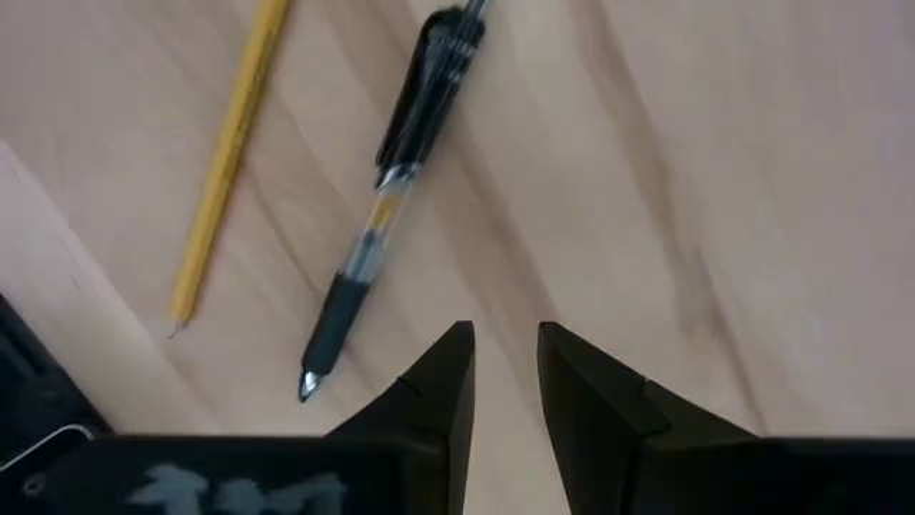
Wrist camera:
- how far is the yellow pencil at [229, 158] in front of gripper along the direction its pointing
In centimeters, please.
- 4.9 cm
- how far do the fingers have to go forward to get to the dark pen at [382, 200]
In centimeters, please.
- 4.0 cm
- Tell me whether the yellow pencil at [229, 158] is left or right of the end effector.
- left
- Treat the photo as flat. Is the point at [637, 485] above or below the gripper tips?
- below
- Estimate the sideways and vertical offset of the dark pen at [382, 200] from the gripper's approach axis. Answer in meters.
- 0.034 m to the left / 0.023 m up
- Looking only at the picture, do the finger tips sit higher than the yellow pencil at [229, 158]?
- no
